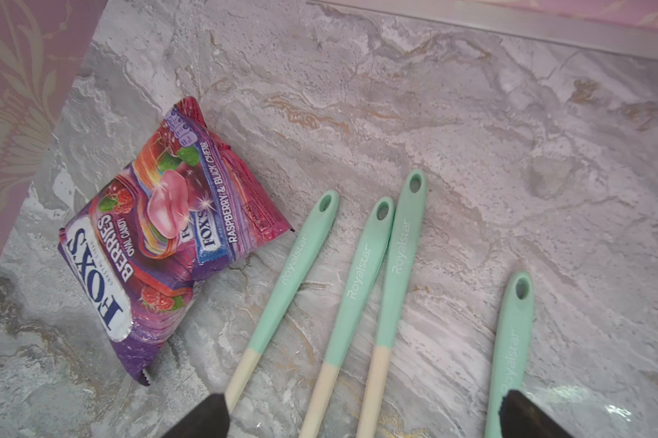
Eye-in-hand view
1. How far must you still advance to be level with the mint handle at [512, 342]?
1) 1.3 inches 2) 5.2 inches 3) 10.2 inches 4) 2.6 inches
4
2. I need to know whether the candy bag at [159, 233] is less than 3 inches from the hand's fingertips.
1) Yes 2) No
2
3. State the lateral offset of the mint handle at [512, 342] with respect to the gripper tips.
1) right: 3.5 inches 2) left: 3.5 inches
1
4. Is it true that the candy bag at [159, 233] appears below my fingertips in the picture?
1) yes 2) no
2
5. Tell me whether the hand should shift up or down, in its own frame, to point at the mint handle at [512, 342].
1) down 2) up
1
